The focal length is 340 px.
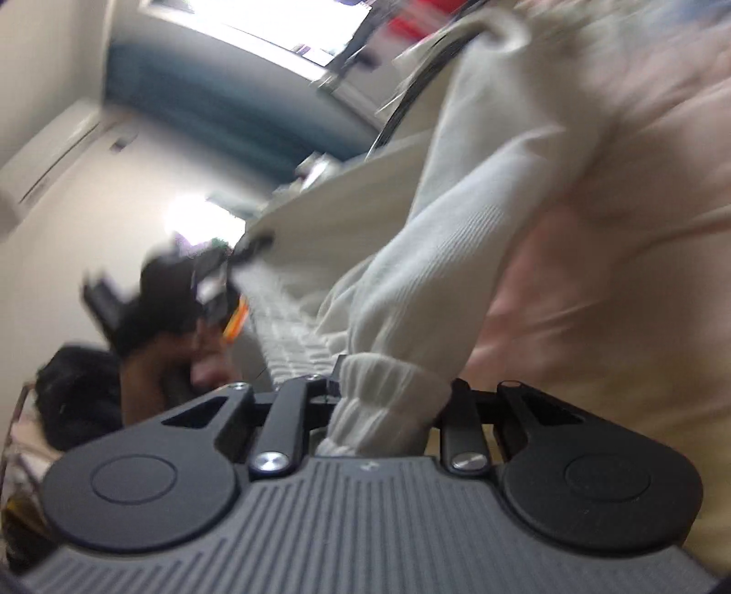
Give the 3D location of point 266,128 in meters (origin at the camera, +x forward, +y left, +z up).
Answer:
(1.825, 0.645, 0.953)

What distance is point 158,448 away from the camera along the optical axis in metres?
0.052

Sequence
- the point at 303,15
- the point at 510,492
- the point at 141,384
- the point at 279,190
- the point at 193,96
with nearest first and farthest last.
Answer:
1. the point at 510,492
2. the point at 141,384
3. the point at 303,15
4. the point at 193,96
5. the point at 279,190

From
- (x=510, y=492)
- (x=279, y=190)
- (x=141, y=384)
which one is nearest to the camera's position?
(x=510, y=492)

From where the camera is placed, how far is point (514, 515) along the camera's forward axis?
0.138 ft

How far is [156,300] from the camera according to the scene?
9.83 inches

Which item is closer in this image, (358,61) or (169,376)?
(169,376)

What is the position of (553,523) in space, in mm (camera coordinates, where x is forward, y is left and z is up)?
(37, -28, -36)

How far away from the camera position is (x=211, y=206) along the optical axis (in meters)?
1.799

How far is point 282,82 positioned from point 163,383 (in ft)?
6.407

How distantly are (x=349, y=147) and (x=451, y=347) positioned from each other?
205.6 cm

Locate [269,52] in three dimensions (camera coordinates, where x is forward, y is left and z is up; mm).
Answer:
(1557, 599, 1347)

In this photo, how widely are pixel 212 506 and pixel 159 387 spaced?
24.4cm

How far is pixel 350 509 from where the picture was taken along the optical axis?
45mm

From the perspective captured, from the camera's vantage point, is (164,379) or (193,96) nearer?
(164,379)

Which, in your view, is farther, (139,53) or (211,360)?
(139,53)

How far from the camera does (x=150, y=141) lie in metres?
1.764

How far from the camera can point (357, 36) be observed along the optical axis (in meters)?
1.442

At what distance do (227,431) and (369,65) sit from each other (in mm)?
1892

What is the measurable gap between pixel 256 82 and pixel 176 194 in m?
0.819

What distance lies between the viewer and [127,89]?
1575 mm

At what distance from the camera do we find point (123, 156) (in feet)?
5.282

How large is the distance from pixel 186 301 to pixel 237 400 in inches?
9.32
